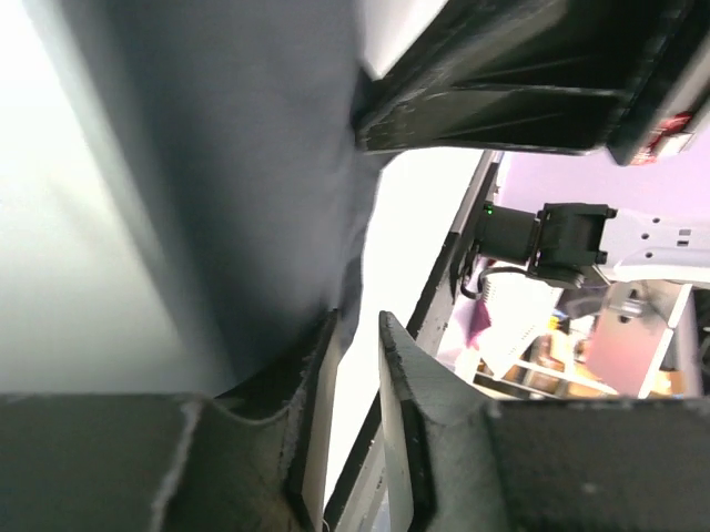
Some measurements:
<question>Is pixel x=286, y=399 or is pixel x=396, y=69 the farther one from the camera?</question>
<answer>pixel x=396, y=69</answer>
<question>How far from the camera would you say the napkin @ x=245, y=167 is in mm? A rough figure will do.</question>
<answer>95 mm</answer>
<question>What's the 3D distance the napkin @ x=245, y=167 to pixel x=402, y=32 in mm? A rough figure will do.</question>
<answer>104 mm</answer>
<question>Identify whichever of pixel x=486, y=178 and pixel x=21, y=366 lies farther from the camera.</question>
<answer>pixel x=486, y=178</answer>
